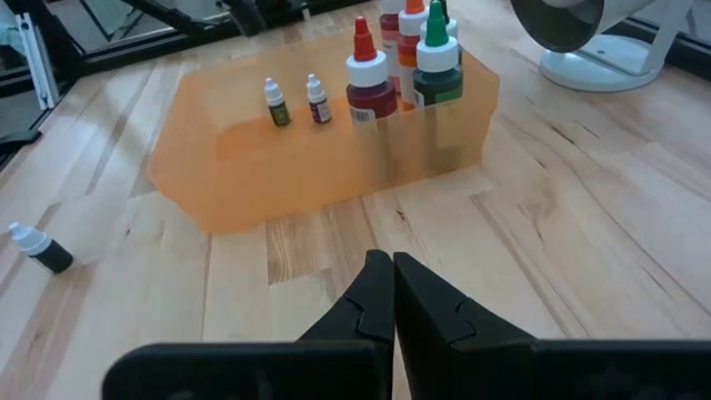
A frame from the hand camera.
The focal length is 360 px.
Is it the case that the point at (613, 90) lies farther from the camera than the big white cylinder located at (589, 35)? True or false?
True
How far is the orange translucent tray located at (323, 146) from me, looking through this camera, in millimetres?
240 mm
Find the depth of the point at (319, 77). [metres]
0.383 m
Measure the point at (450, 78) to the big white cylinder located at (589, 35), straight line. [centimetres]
13.6 cm
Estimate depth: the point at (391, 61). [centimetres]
35.7 cm
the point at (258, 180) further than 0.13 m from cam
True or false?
True
